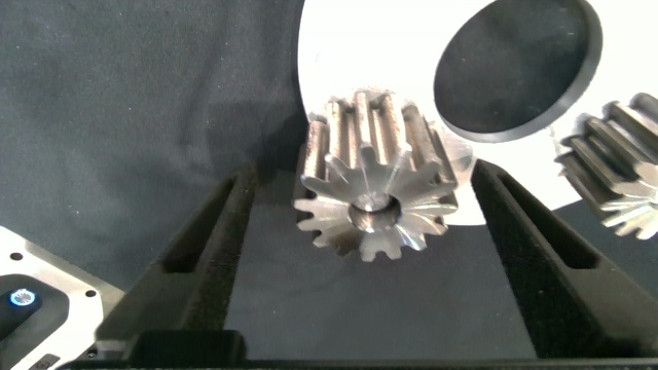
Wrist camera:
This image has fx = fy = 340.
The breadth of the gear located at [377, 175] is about 44 mm.
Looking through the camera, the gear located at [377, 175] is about 94 mm away.
